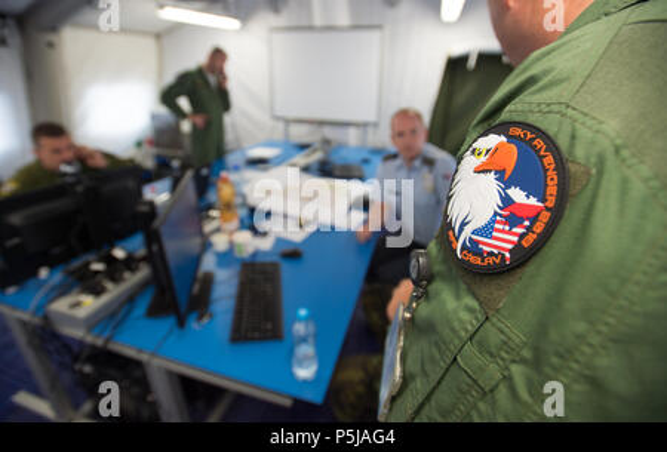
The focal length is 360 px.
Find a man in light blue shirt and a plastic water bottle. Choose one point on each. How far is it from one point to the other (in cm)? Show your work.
Man in light blue shirt: pixel (400, 200), depth ≈ 152.9 cm
Plastic water bottle: pixel (304, 347), depth ≈ 95.8 cm
Offset in the image plane ≈ 55.9 cm
Depth offset = 152.9 - 95.8 = 57.1 cm
Distance = √(offset in the image plane² + depth offset²) = √(55.9² + 57.1²) = 79.9 cm
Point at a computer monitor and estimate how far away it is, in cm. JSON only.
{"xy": [177, 252], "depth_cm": 98.2}
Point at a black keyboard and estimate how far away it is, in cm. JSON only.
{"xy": [258, 303], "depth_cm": 112.4}
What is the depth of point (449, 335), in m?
0.552
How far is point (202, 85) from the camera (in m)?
1.759
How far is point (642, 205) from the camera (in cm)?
42.3
